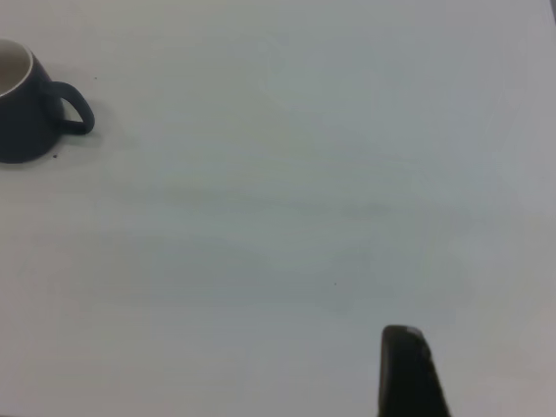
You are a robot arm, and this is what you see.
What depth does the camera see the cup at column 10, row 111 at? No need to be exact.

52 centimeters

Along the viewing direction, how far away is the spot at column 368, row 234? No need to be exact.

54 centimeters

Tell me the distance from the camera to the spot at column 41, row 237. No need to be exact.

54 centimeters

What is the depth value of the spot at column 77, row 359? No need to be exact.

48 centimeters

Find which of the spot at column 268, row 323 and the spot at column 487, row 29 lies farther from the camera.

the spot at column 487, row 29

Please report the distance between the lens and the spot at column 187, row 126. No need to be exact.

61 centimeters

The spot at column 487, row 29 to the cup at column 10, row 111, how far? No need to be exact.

51 centimeters

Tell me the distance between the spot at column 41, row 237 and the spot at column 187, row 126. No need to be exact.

18 centimeters

